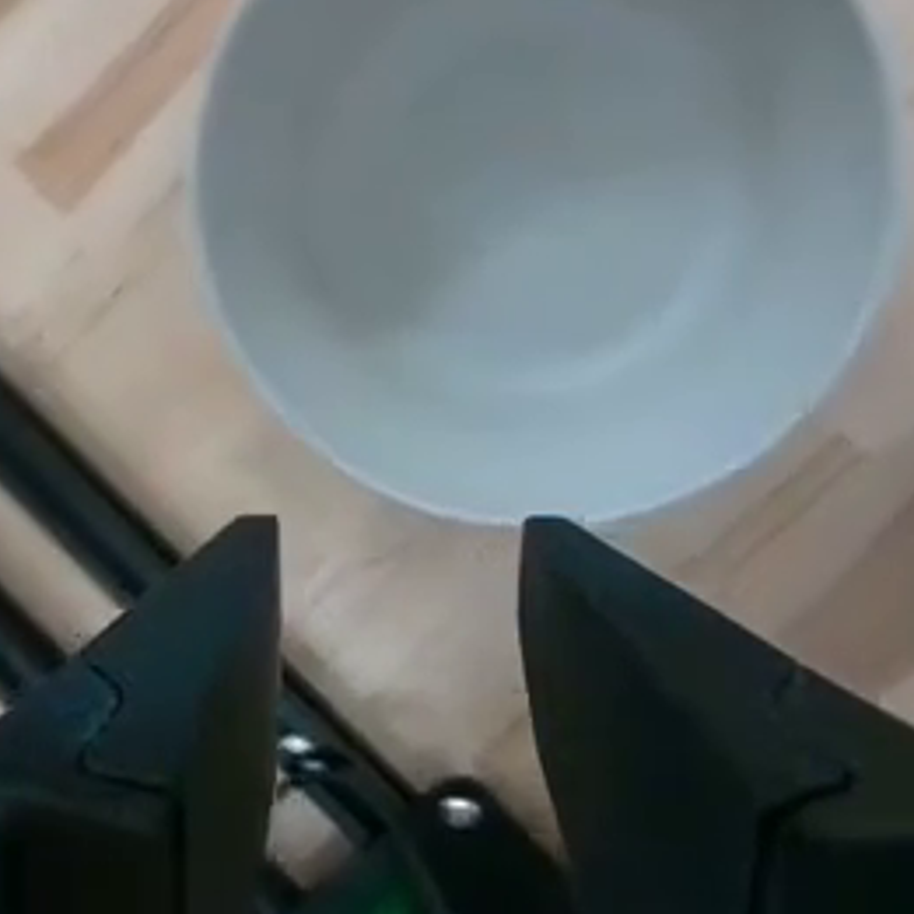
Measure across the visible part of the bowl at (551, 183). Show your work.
True size ~ 17.1 cm
Edges: (194, 169), (901, 169)
Size in pixels = 901 - 194 = 707 px
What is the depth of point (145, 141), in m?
0.36
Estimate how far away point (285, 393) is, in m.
0.30
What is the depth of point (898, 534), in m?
0.34
